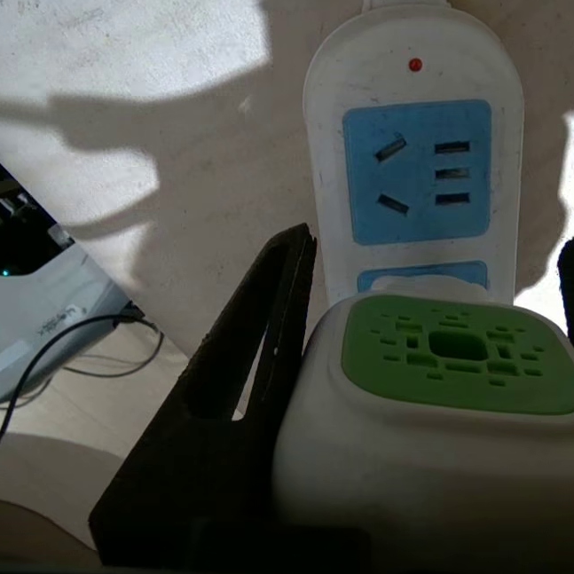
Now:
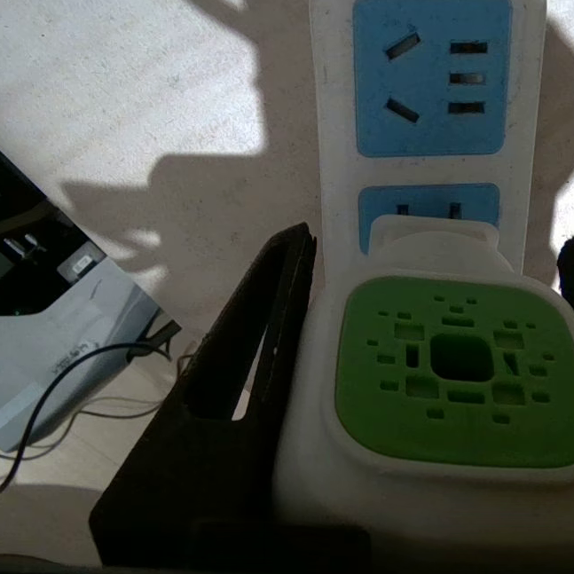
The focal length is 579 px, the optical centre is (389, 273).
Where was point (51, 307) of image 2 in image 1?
[40, 270]
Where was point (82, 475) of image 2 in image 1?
[60, 428]
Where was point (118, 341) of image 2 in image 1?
[106, 309]
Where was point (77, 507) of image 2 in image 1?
[54, 460]
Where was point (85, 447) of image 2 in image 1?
[64, 401]
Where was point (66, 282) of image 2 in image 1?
[56, 246]
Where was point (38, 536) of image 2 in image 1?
[12, 482]
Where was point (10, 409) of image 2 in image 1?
out of view
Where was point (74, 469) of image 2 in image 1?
[52, 421]
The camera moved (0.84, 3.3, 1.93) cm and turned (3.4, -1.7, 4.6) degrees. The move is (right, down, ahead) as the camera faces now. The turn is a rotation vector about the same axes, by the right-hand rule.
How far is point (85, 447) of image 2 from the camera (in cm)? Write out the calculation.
Same point in image 1: (64, 401)
Lens distortion: small
Corrected for the turn = (64, 401) rotated by (-3.4, 1.7, -4.6) degrees = (94, 460)
Shift in y = 460 - 447 = 13 px
Pixels from centre = 460 - 273 = 187 px
Depth = (focal length × move down - pixels from centre × move ahead) / shift = (579 × 3.3 - 187 × 1.93) / 13 = (1910.7 - 360.91) / 13 = 1549.79 / 13 = 119.2 cm
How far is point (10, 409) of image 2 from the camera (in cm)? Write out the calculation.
Same point in image 1: out of view, so can't triangulate
Depth by eye ≈ 84.0 cm
